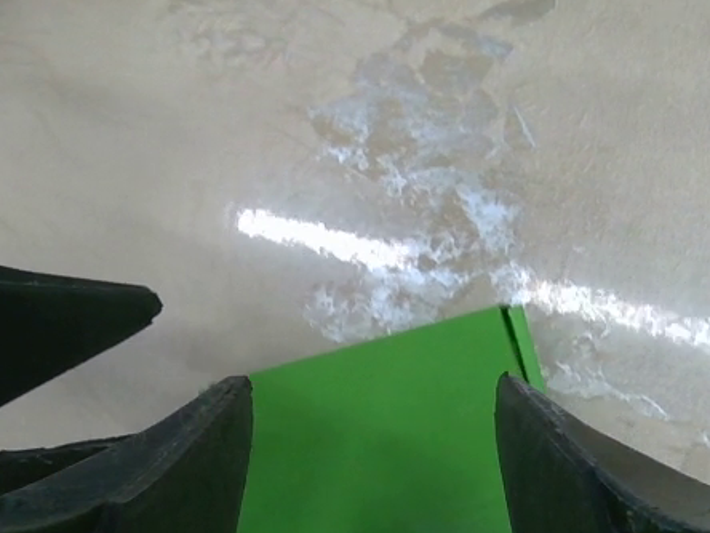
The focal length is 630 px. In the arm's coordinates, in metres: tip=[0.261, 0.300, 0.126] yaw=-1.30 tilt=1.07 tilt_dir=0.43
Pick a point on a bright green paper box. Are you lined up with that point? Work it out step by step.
Bright green paper box: pixel (373, 516)
Where the gripper would land if lowered straight down: (437, 401)
Offset right in the image ≈ -0.028 m
Offset up in the image ≈ -0.043 m
Image right, in the arm's axes = (cos(yaw), sin(yaw)) = (cos(-1.30), sin(-1.30)) = (0.267, -0.964)
Image up, in the arm's axes = (-sin(yaw), cos(yaw)) = (0.964, 0.267)
Move = offset right × image right + offset up × image up = -0.028 × (0.267, -0.964) + (-0.043) × (0.964, 0.267) = (-0.049, 0.016) m
Target = tip + move = (0.261, 0.300) + (-0.049, 0.016) = (0.212, 0.316) m
Distance to move = √((-0.049)² + 0.016²) = 0.052 m
Lined up (within 0.02 m)? 0.052 ≥ 0.02, so no
